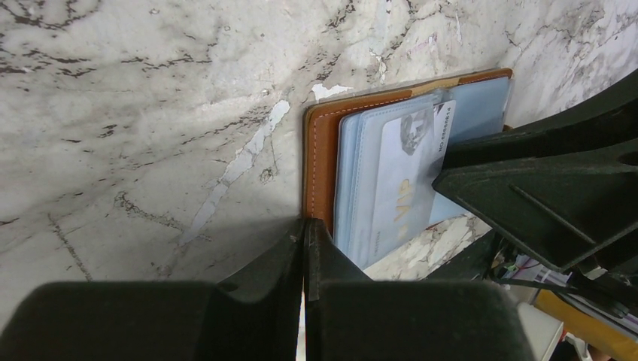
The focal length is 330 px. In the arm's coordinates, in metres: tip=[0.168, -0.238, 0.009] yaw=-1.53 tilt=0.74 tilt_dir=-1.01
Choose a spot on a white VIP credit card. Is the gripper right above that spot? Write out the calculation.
White VIP credit card: at (415, 134)
Where the gripper would land: (302, 222)
Offset right in the picture ≈ 0.059 m
Offset up in the picture ≈ 0.032 m
Picture right, in the arm's axes = (cos(yaw), sin(yaw)) = (cos(-1.53), sin(-1.53)) = (0.041, -0.999)
Picture up, in the arm's axes = (-sin(yaw), cos(yaw)) = (0.999, 0.041)
Move = offset right · picture right + offset up · picture up = 0.059 · (0.041, -0.999) + 0.032 · (0.999, 0.041) = (0.034, -0.058) m
New position = tip + move = (0.168, -0.238) + (0.034, -0.058) = (0.202, -0.296) m
Length of the move = √(0.034² + (-0.058)²) = 0.067 m
Lined up (within 0.02 m)? 0.067 ≥ 0.02, so no
